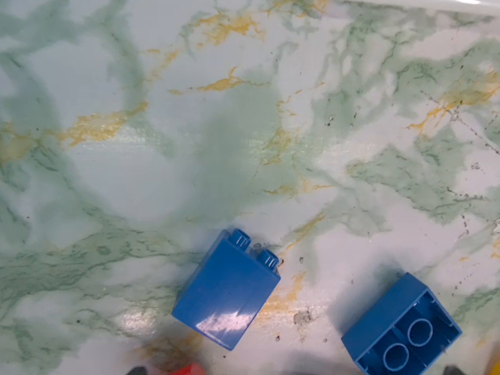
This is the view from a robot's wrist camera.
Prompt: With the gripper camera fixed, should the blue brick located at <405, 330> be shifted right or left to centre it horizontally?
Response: left

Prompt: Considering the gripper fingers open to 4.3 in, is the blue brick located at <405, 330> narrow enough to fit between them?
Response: yes

